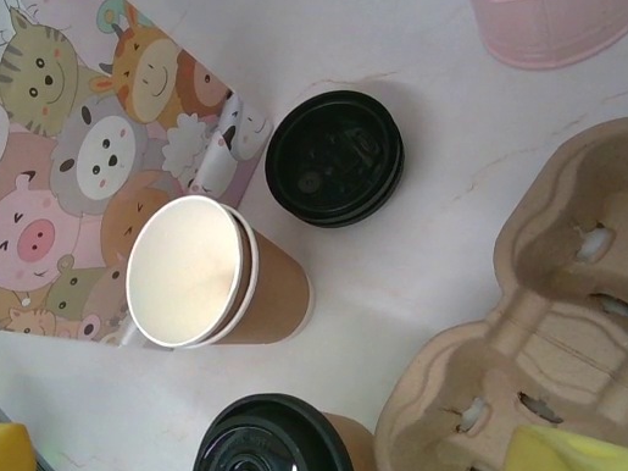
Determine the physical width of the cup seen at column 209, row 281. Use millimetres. roughly 76 millimetres
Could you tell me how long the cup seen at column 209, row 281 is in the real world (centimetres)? roughly 11.3 centimetres
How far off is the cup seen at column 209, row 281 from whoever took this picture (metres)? roughly 0.260 metres
